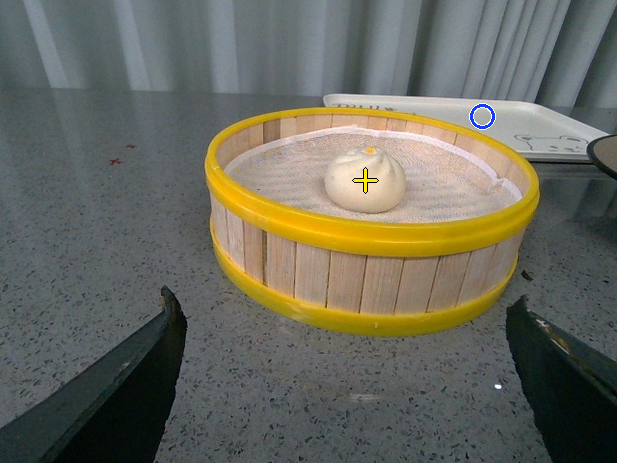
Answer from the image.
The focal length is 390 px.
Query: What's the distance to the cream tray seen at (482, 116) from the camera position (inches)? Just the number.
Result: 25.6
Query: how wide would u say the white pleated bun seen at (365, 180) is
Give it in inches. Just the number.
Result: 2.2
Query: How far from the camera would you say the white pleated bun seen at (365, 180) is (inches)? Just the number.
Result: 9.9
